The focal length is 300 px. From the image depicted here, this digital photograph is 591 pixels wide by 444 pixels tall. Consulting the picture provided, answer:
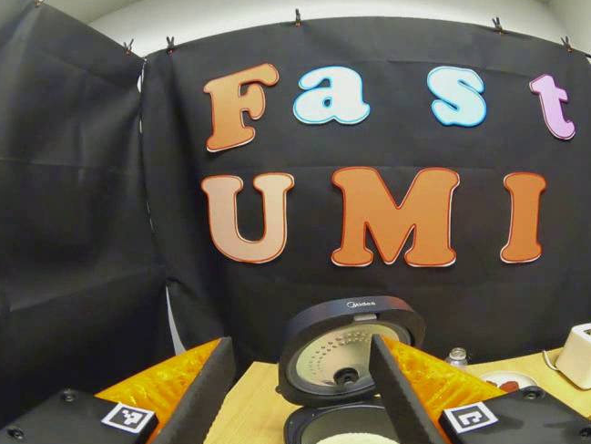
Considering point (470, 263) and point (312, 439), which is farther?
point (470, 263)

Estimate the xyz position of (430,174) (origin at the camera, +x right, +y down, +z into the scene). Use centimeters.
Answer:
(38.9, -15.5, 76.6)

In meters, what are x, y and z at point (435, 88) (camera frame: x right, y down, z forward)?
(0.438, -0.472, 0.745)

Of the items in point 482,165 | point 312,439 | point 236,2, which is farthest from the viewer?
point 236,2

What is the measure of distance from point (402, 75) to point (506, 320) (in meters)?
0.967

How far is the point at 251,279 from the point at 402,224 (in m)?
0.509

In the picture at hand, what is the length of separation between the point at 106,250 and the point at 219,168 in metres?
0.476

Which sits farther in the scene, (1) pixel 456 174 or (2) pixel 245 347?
(2) pixel 245 347

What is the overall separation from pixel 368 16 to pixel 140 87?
37.11 inches

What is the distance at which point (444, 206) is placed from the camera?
761 mm

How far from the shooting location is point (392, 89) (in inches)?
30.78

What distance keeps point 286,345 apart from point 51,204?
70.7cm

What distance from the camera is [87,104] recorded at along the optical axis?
68.2 cm

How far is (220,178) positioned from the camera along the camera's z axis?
36.36 inches

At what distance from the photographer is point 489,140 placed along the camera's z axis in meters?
0.716

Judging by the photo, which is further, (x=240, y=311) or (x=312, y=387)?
(x=240, y=311)

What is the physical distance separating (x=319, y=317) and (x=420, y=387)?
0.281m

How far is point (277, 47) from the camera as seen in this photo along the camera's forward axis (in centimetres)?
85.0

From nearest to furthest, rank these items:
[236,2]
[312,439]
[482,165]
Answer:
[312,439], [482,165], [236,2]

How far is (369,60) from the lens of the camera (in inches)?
31.16

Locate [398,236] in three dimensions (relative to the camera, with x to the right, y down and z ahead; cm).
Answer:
(29.5, 4.8, 79.7)

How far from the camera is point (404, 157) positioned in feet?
2.571

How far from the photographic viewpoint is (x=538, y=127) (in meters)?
0.663
